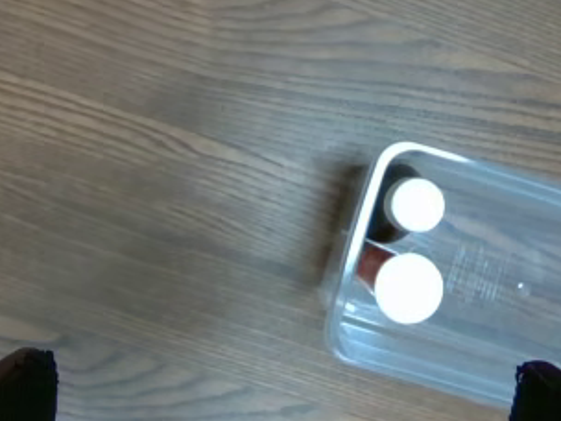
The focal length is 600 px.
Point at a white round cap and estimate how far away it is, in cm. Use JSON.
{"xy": [410, 283], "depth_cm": 29.6}
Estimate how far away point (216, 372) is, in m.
0.423
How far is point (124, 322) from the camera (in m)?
0.418
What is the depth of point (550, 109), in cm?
45.5
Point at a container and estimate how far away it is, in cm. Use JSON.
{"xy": [532, 246], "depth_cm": 45.1}
